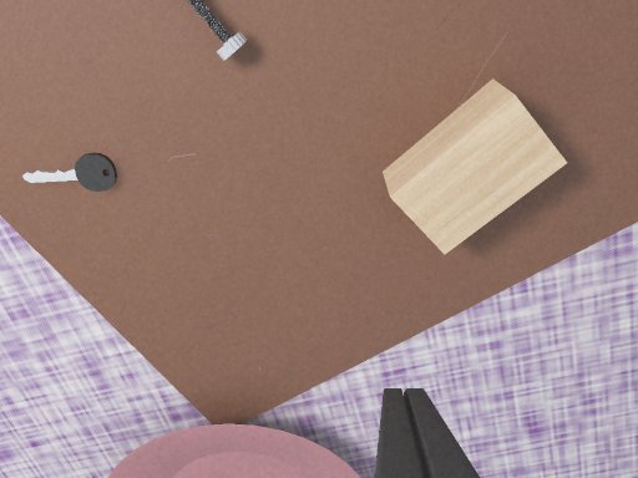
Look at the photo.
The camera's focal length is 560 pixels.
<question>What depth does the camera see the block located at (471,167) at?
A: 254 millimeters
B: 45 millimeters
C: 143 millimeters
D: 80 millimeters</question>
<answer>A</answer>
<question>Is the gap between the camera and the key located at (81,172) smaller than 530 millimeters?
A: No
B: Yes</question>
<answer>B</answer>
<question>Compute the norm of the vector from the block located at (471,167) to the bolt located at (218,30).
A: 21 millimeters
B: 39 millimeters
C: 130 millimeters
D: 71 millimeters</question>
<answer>C</answer>
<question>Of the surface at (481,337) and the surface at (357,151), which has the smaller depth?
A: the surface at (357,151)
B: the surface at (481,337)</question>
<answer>A</answer>
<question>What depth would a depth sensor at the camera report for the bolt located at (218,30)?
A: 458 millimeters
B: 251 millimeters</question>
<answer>B</answer>
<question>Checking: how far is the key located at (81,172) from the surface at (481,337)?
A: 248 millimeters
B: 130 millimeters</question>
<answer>A</answer>
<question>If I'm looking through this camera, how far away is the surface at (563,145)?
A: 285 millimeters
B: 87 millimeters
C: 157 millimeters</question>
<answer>A</answer>
